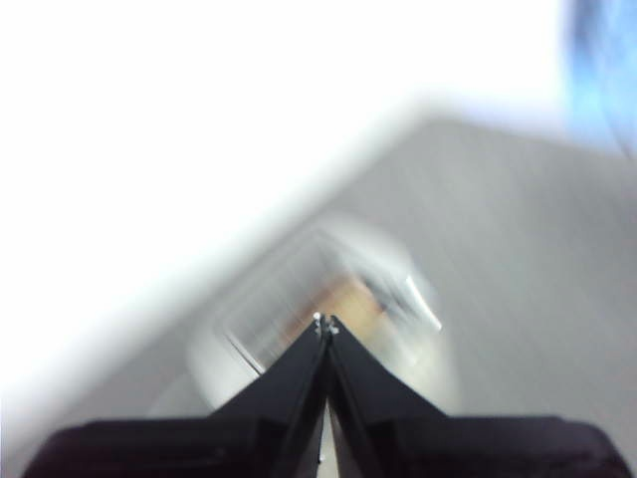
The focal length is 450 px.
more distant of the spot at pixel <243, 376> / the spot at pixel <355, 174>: spot at pixel <355, 174>
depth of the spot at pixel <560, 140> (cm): 83.7
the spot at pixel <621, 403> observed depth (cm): 50.3
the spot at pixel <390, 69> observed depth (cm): 89.4
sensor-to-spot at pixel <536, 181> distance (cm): 78.0
